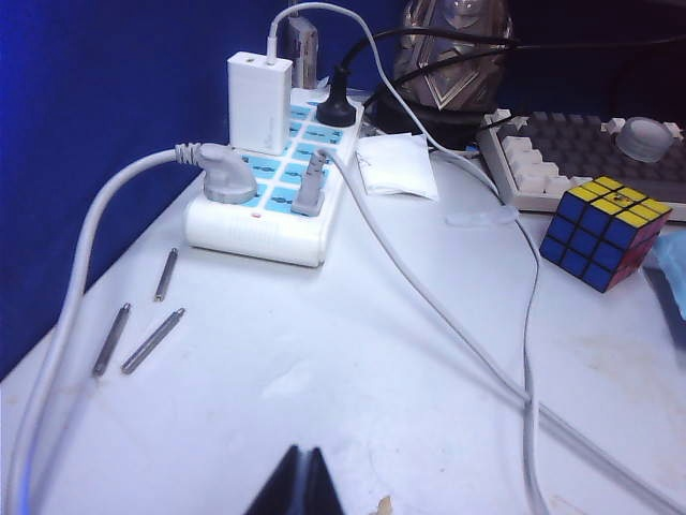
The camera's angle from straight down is 53 degrees.
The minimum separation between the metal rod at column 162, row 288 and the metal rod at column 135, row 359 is 1.6 centimetres.
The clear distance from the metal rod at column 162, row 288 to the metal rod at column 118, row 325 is 1.5 centimetres.
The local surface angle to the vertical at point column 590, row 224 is 4 degrees.
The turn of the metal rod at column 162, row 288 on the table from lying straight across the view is 86 degrees.
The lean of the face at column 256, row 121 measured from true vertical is 2 degrees.
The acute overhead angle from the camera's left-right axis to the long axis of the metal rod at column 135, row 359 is 70 degrees.
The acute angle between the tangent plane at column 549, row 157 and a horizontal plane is 7 degrees.
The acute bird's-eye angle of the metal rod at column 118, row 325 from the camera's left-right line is 87 degrees.
